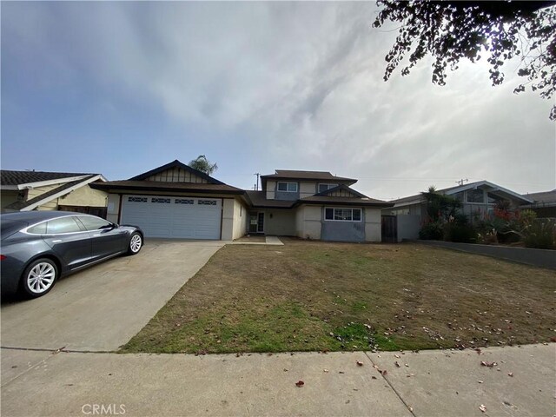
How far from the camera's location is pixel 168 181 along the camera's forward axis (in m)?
14.6

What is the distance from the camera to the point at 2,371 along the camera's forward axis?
2.85 meters

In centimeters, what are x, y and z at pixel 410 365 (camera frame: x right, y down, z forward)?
(152, 180, 307)

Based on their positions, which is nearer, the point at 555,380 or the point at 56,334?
the point at 555,380

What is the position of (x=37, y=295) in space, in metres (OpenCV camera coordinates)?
(-4.45, 1.62, 4.95)

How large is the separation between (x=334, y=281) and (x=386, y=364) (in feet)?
11.4

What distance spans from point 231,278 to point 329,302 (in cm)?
245

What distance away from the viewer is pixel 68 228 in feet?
19.4

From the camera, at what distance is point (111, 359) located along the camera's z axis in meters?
3.09

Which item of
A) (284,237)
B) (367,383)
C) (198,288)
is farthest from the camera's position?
(284,237)

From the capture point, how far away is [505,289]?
6.46 meters

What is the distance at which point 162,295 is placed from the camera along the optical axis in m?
5.16

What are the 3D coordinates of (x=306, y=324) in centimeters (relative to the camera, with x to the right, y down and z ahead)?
(43, 177, 407)

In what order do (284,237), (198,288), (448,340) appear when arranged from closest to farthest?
(448,340), (198,288), (284,237)

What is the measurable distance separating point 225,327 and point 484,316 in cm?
442

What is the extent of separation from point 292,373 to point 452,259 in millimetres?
10126

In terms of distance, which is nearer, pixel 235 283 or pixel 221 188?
pixel 235 283

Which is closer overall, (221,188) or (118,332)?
(118,332)

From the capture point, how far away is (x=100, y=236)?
670 centimetres

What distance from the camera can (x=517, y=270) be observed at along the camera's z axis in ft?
28.8

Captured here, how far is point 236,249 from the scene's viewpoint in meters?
10.4

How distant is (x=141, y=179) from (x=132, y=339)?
1260 cm

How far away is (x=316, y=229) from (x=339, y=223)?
5.15 feet
